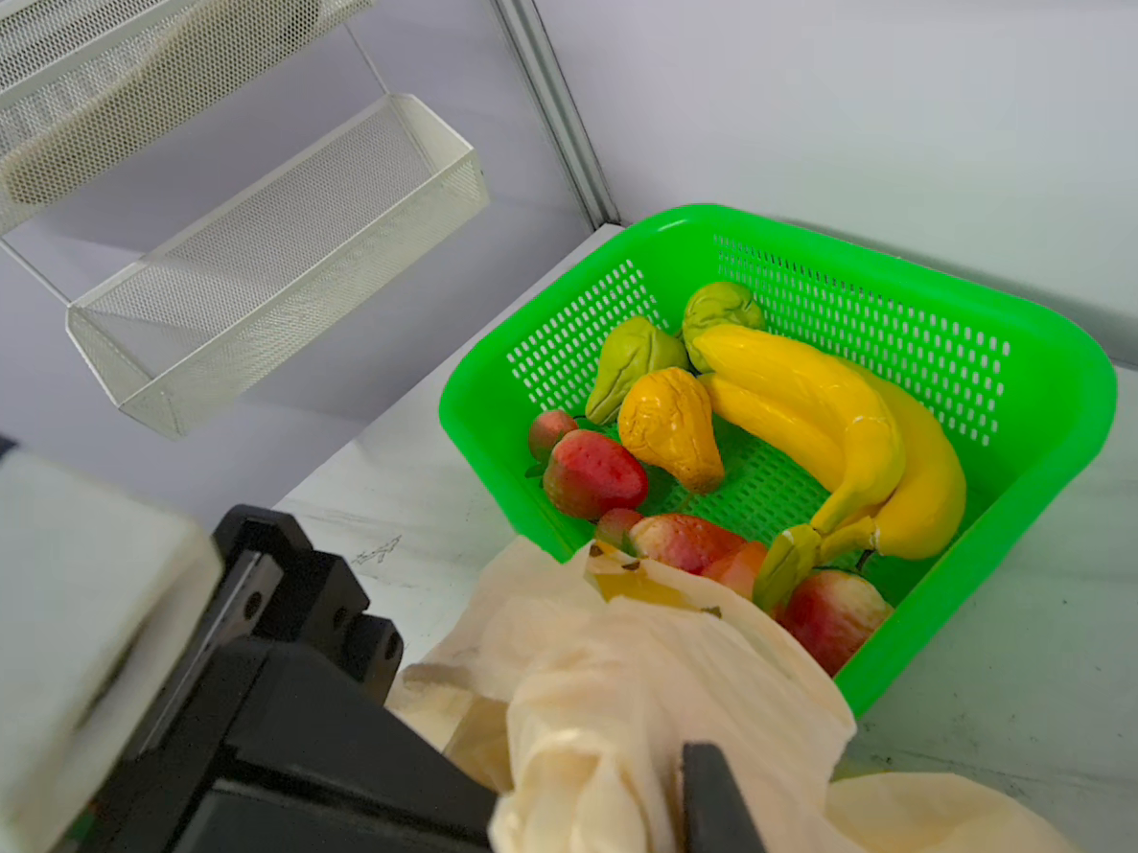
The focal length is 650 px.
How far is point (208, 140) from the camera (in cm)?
55.4
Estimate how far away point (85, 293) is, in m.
0.531
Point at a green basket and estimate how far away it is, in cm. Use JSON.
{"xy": [1052, 411], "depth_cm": 31.0}
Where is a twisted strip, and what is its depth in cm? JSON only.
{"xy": [584, 811], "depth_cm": 7.9}
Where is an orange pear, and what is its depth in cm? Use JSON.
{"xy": [668, 427], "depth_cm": 42.9}
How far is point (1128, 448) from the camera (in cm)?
36.0
